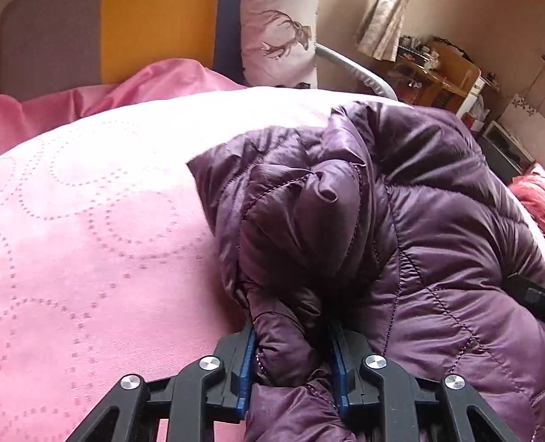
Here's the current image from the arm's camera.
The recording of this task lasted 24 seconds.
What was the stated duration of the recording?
24 seconds
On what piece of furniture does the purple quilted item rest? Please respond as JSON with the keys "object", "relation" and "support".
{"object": "purple quilted item", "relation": "on", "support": "bed"}
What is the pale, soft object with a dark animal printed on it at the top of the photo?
A pillow
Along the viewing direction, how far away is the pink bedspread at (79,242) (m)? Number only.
0.155
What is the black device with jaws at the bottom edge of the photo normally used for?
Grasping and holding objects
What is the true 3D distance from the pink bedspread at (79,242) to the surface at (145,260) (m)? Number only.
0.059
